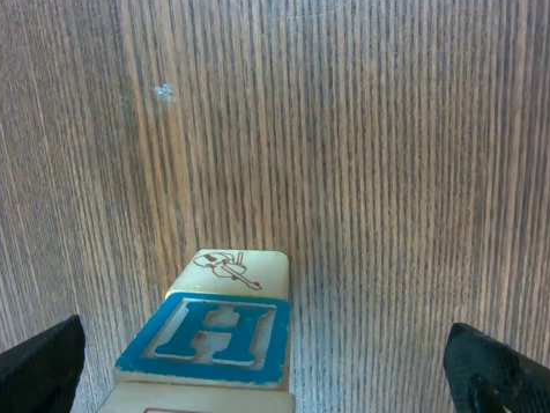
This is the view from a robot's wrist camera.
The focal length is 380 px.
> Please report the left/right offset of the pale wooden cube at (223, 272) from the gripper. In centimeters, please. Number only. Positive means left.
+1.2
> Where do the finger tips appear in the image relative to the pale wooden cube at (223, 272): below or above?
below
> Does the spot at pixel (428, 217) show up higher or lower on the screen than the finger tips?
higher
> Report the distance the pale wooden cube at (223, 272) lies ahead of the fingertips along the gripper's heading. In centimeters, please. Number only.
1.7
